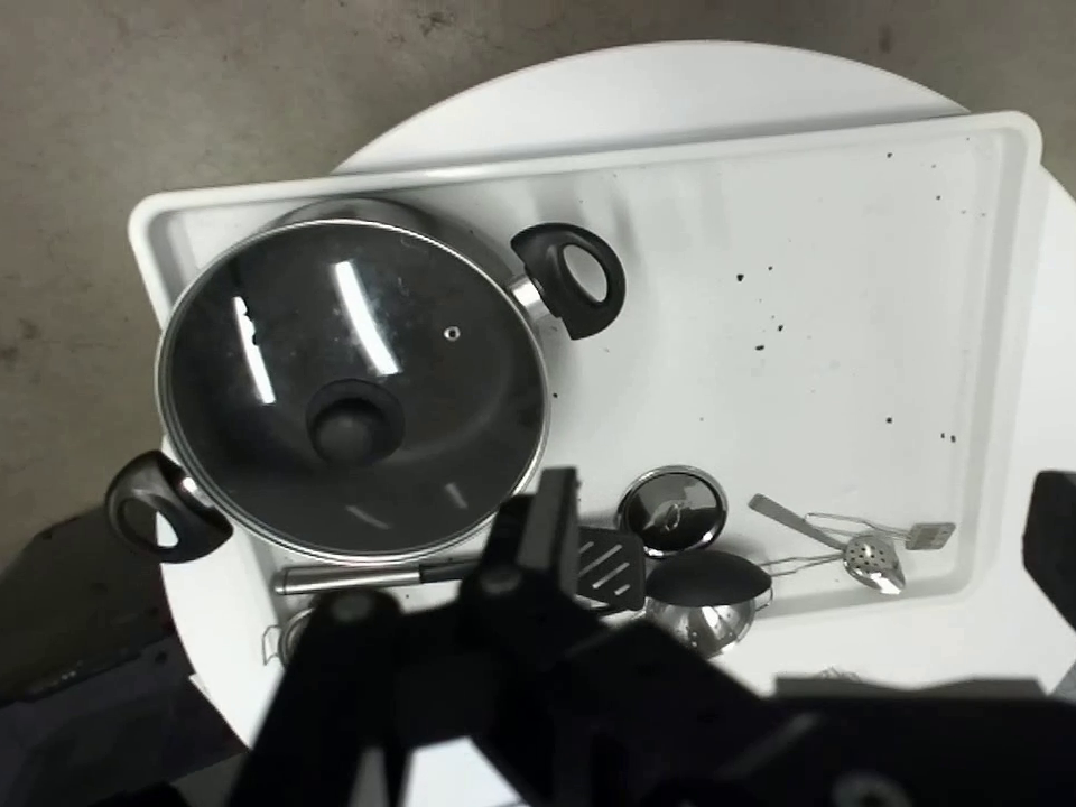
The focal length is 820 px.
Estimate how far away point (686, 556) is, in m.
0.745
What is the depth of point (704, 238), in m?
0.642
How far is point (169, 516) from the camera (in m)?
0.575
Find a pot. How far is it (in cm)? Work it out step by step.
Pixel: (352, 385)
Endpoints: (364, 563), (366, 200)
Size in pixels = √((366 - 364)² + (563 - 200)²) = 363 px
Physical size ≈ 25.8 cm
Depth = focal length × physical size / size in pixels = 820 × 25.8 / 363 = 58.3 cm
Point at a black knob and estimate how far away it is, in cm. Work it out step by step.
Pixel: (352, 429)
Endpoints: (315, 447), (388, 418)
Size in pixels = √((388 - 315)² + (447 - 418)²) = 79 px
Physical size ≈ 4.8 cm
Depth = focal length × physical size / size in pixels = 820 × 4.8 / 79 = 49.8 cm
